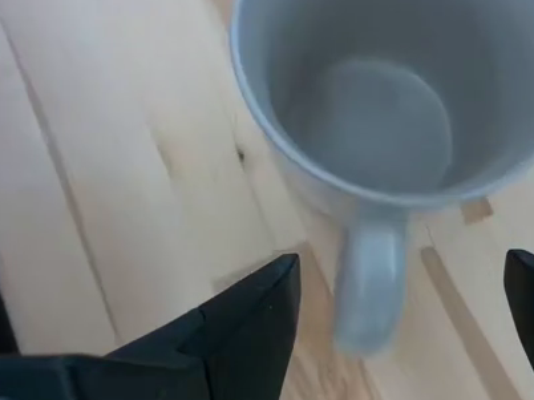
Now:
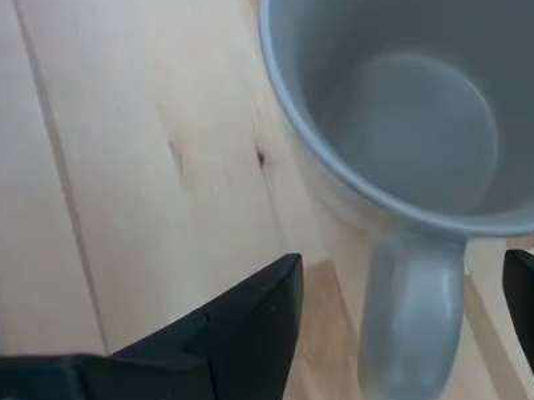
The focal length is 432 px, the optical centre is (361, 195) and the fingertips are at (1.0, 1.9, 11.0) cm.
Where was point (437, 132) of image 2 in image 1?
[395, 121]
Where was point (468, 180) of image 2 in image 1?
[424, 160]
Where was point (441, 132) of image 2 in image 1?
[398, 121]
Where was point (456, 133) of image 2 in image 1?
[411, 121]
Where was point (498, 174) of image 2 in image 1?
[450, 153]
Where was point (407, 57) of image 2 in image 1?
[364, 58]
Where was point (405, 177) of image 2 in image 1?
[369, 163]
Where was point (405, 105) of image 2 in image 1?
[365, 100]
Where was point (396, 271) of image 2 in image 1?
[361, 245]
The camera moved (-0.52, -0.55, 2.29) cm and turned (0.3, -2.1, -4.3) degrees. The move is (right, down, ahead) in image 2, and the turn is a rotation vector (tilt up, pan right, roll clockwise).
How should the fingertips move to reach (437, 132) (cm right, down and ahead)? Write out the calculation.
Same point in image 1: (395, 121)
Lens distortion: small
Corrected for the turn = (395, 121) rotated by (-0.3, 2.1, 4.3) degrees = (416, 126)
Disparity in x = 416 − 437 = -21 px
Pixels from centre = 416 − 361 = 55 px
Depth = (focal length × move right − pixels from centre × move ahead) ÷ disparity = (432 × (-0.52) − 55 × 2.29) ÷ (-21) = (-224.64 − 125.95) ÷ (-21) = -350.59 ÷ (-21) = 16.7 cm
Right of the camera = (x − centre x) × depth ÷ focal length = (437 − 361) × 16.7 ÷ 432 = 2.9 cm
Down from the camera = (y − centre y) × depth ÷ focal length = (132 − 195) × 16.7 ÷ 432 = -2.4 cm
Offset = (right, down, depth) − fingertips = (2.9, -2.4, 16.7) − (1.0, 1.9, 11.0) = (1.9, -4.3, 5.7) cm
Between the fingers? no
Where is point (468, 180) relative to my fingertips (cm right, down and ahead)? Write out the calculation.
Same point in image 1: (424, 160)
Lens distortion: small
Corrected for the turn = (424, 160) rotated by (-0.3, 2.1, 4.3) degrees = (443, 168)
Disparity in x = 443 − 468 = -25 px
Pixels from centre = 443 − 361 = 82 px
Depth = (focal length × move right − pixels from centre × move ahead) ÷ disparity = (432 × (-0.52) − 82 × 2.29) ÷ (-25) = (-224.64 − 187.78) ÷ (-25) = -412.42 ÷ (-25) = 16.5 cm
Right of the camera = (x − centre x) × depth ÷ focal length = (468 − 361) × 16.5 ÷ 432 = 4.1 cm
Down from the camera = (y − centre y) × depth ÷ focal length = (180 − 195) × 16.5 ÷ 432 = -0.6 cm
Offset = (right, down, depth) − fingertips = (4.1, -0.6, 16.5) − (1.0, 1.9, 11.0) = (3.1, -2.5, 5.5) cm
Between the fingers? no
